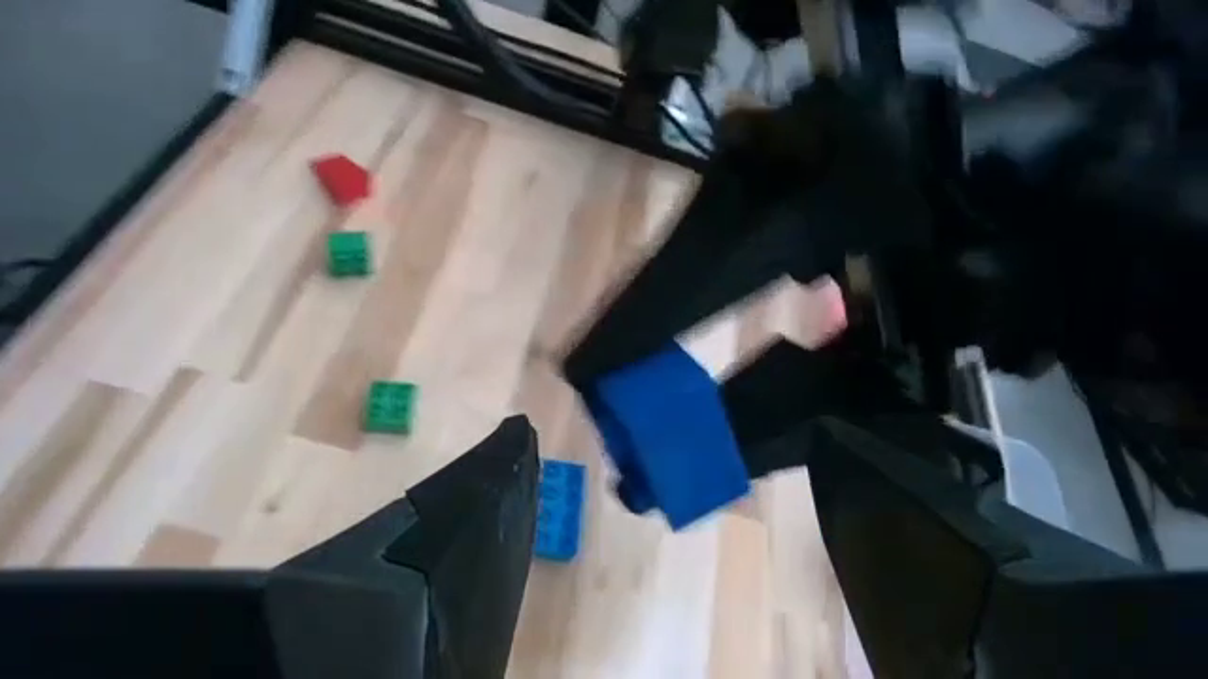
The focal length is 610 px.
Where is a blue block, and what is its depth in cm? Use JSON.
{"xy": [655, 408], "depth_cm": 12.5}
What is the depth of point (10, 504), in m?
0.35
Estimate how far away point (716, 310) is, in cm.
13.1
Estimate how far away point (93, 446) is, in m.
0.37
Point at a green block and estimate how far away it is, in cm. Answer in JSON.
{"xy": [391, 395], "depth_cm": 42.1}
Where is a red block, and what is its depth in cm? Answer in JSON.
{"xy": [342, 176], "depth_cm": 53.0}
